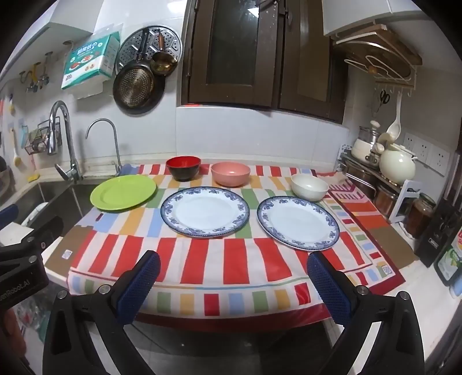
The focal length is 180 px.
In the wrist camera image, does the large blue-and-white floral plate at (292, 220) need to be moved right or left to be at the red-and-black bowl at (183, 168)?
left
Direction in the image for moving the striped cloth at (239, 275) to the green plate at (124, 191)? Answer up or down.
up
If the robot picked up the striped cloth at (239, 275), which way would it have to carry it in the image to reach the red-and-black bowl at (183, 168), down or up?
up
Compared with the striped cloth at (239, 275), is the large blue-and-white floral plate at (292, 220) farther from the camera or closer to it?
farther
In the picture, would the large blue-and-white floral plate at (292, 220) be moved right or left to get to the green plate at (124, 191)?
left
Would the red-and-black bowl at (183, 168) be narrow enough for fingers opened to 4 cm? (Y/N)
N
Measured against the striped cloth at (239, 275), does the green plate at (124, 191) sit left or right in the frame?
left
